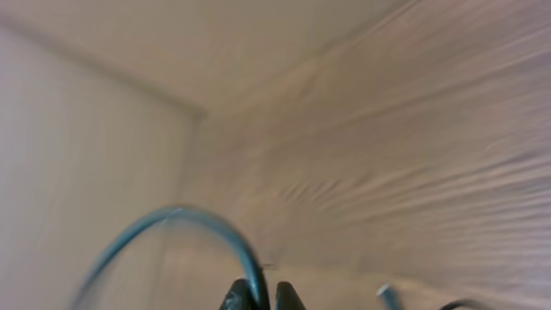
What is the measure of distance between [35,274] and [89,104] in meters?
0.413

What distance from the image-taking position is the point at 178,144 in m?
1.024

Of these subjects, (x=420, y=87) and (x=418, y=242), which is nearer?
(x=418, y=242)

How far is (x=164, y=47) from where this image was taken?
0.765 meters

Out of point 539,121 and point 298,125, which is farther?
point 298,125

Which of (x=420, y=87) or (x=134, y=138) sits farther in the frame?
(x=134, y=138)

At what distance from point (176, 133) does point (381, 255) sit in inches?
29.73

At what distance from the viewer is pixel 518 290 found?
287 mm

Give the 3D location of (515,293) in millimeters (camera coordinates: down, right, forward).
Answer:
(111, 191, 288)

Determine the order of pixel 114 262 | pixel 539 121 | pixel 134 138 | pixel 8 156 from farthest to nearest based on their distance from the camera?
pixel 134 138 > pixel 114 262 > pixel 8 156 > pixel 539 121

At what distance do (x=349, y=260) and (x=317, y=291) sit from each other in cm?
6.3

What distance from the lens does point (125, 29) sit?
0.735 metres

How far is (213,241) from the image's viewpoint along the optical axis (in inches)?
29.23

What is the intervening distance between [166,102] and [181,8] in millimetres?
423

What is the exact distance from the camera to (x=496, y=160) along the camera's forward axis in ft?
1.108

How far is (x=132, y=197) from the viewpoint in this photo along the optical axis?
36.62 inches

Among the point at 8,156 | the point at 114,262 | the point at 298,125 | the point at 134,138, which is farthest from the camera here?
the point at 134,138

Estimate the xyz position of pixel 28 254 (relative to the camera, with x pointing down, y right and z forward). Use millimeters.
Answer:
(218, -540, 786)

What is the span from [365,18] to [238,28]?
220 millimetres

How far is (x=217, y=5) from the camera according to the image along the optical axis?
23.99 inches

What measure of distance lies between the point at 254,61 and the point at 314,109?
19.9cm

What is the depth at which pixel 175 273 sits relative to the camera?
2.793 feet

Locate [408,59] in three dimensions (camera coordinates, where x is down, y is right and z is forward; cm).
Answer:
(-12.4, 17.1, 47.6)
